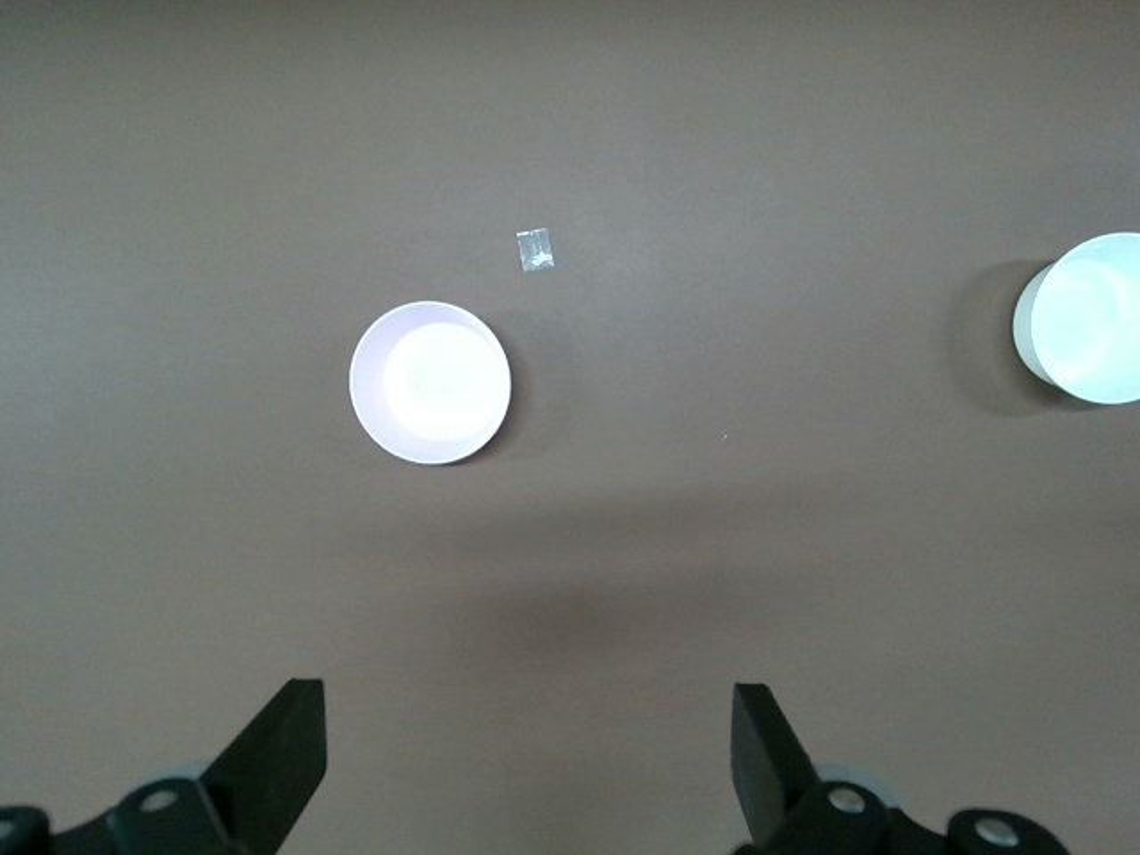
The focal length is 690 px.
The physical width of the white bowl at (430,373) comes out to 12.0 centimeters.
